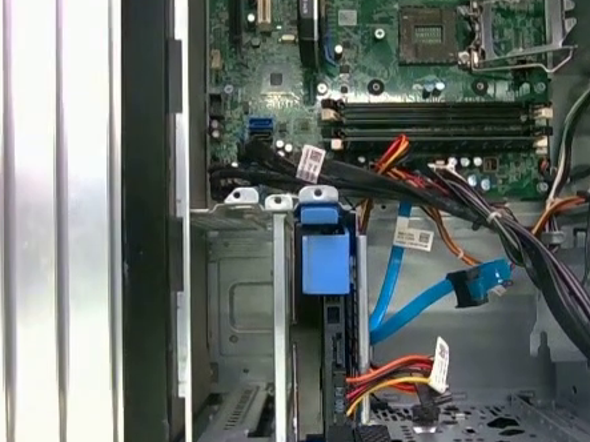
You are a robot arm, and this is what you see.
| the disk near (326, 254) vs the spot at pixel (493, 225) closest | disk near (326, 254) |
